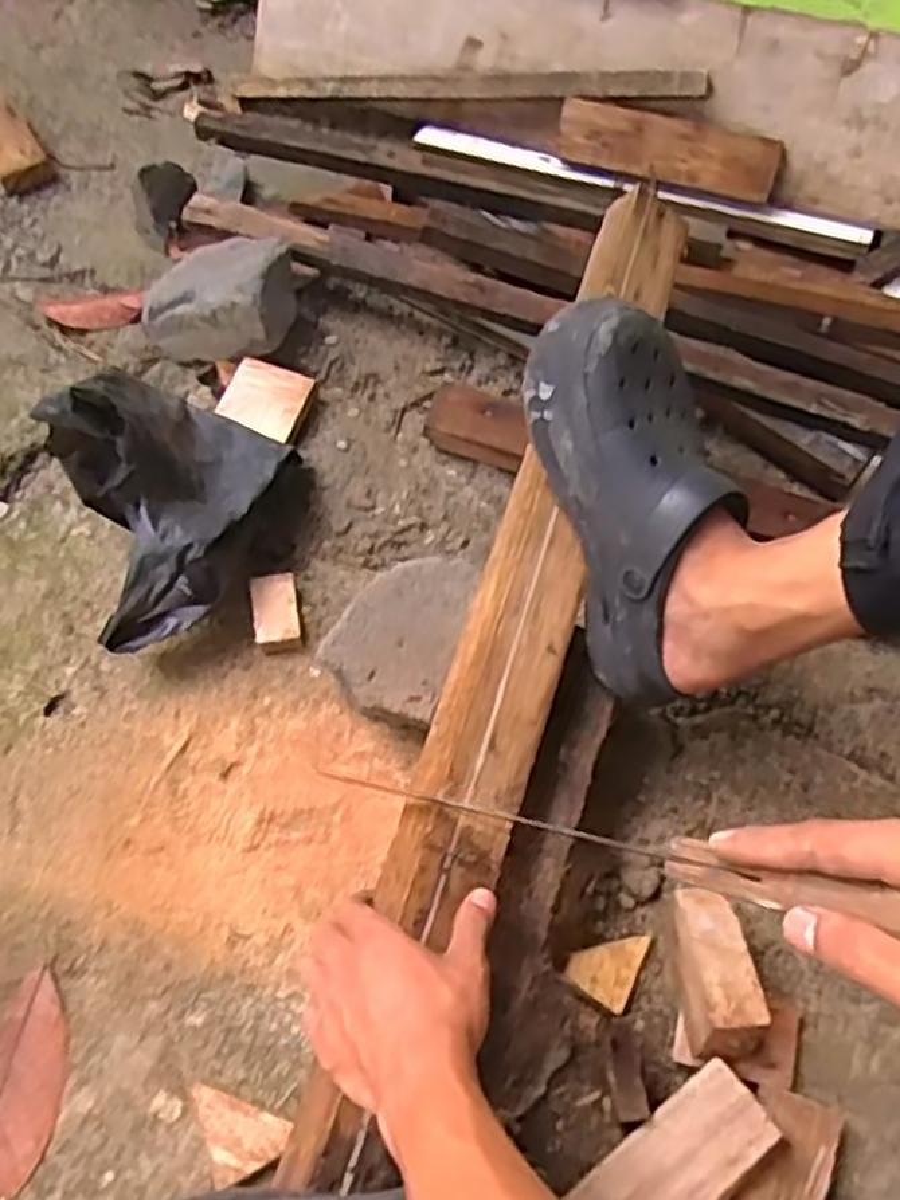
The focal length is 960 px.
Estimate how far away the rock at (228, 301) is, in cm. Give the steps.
Endpoints: (142, 301), (296, 300)
Actual size ≈ 15.0 cm
Apparent size = √((296 − 142)² + (301 − 300)²) = 154 px
Depth = focal length × actual size / apparent size = 960 × 15.0 / 154 = 93.5 cm
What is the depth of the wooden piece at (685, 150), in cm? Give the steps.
Endpoints: (558, 126), (780, 173)
Actual size ≈ 23.9 cm
Apparent size = √((780 − 558)² + (173 − 126)²) = 227 px
Depth = focal length × actual size / apparent size = 960 × 23.9 / 227 = 101.1 cm
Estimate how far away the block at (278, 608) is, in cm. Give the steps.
Endpoints: (270, 575), (281, 651)
Actual size ≈ 6.5 cm
Apparent size = √((281 − 270)² + (651 − 575)²) = 77 px
Depth = focal length × actual size / apparent size = 960 × 6.5 / 77 = 81.0 cm
